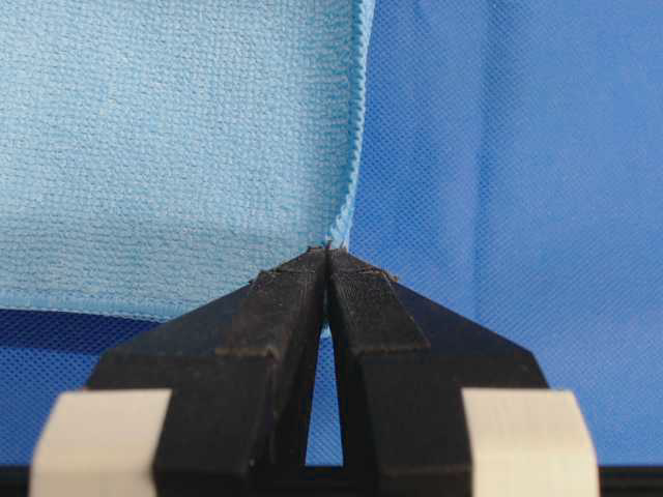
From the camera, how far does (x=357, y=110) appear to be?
164 millimetres

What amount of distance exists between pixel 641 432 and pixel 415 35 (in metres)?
0.130

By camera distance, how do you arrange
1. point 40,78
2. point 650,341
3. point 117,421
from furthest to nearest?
point 40,78
point 650,341
point 117,421

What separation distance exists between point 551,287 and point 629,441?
0.336ft

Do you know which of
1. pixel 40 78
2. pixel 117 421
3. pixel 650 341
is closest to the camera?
pixel 117 421

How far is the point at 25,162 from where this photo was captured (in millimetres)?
158

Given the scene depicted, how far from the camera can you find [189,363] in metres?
0.068

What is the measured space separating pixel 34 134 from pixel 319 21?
7.6cm

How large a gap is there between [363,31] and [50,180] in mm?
85

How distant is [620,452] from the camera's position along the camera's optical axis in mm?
87

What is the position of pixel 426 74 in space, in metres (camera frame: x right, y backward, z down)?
(0.030, -0.185, -0.048)

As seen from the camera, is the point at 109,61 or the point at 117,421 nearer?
the point at 117,421

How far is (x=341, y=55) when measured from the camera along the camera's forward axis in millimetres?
167

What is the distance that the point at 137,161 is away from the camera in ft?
0.526

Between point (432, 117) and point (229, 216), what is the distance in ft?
0.215

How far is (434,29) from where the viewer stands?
0.612ft

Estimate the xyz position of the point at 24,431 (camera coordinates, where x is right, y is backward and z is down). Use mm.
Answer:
(-40, -90, 26)

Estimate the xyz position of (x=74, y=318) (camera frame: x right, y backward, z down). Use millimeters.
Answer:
(-41, -110, 12)

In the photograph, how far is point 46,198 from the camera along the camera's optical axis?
0.515 feet

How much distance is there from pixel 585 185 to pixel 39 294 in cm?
15.1

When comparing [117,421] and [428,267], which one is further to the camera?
[428,267]

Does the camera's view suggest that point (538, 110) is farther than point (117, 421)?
Yes

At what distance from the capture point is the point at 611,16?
0.647 feet
